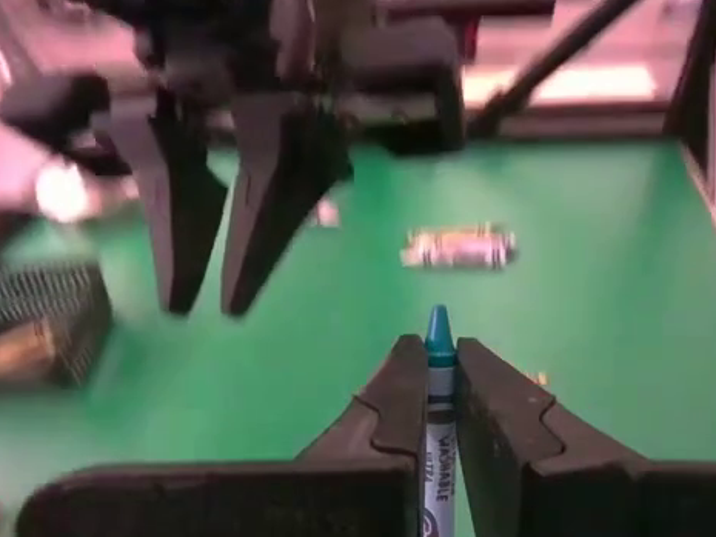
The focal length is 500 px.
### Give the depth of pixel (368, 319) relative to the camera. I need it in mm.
413 mm.

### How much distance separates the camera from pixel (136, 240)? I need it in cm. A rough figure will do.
54 cm.

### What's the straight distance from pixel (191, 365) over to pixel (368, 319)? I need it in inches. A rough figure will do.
6 in.

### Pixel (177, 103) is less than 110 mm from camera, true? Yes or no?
No.

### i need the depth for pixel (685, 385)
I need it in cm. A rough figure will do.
33 cm.

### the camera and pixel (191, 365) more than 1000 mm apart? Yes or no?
No.

